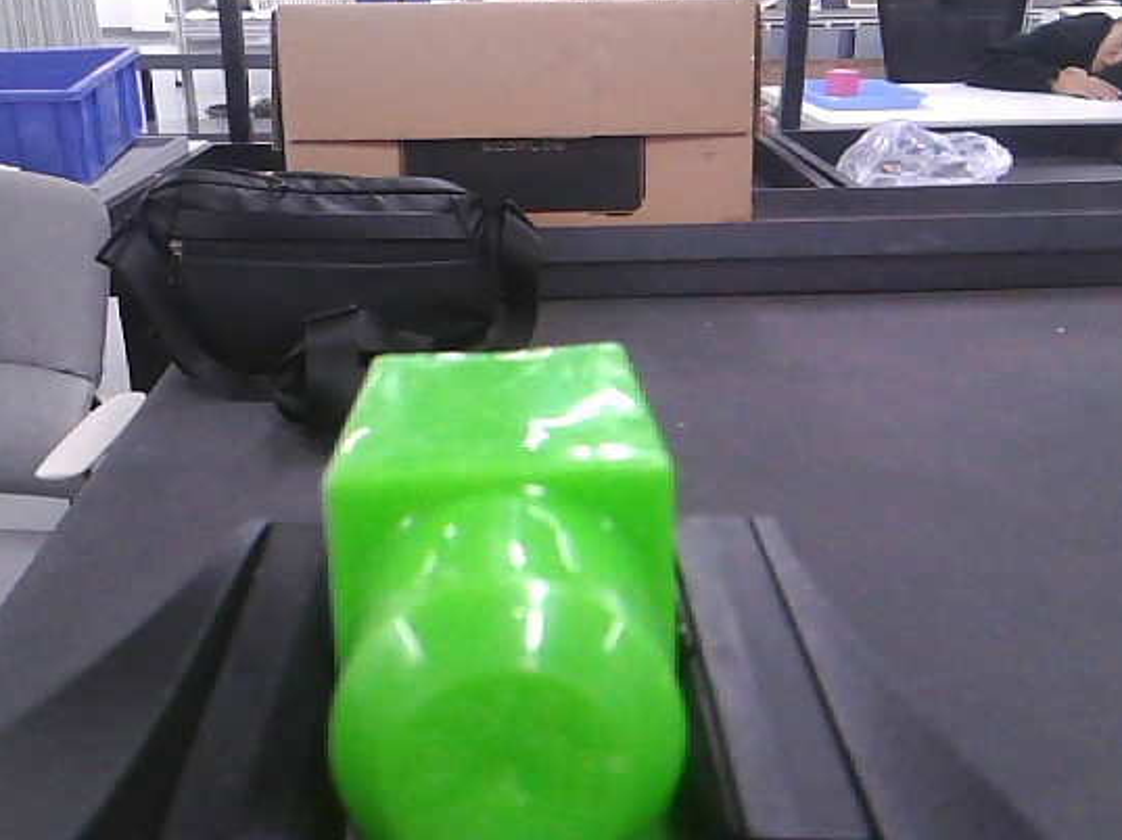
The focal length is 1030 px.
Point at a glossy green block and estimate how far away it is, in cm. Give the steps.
Location: (502, 546)
Edges: (332, 596), (673, 590)
Span in pixels = sqrt((673 - 332)^2 + (596 - 590)^2) = 341 px
Actual span ≈ 2.9 cm
Depth = focal length * actual span / span in pixels = 1030 * 2.9 / 341 = 8.8 cm
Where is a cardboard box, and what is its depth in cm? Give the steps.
Location: (517, 109)
Edges: (281, 110), (753, 110)
Span in pixels = 753 - 281 = 472 px
Actual span ≈ 44.1 cm
Depth = focal length * actual span / span in pixels = 1030 * 44.1 / 472 = 96.2 cm
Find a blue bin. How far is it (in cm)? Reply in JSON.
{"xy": [5, 105], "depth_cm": 143.1}
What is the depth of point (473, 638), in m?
0.078
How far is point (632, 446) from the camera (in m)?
0.091
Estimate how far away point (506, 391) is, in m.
0.100
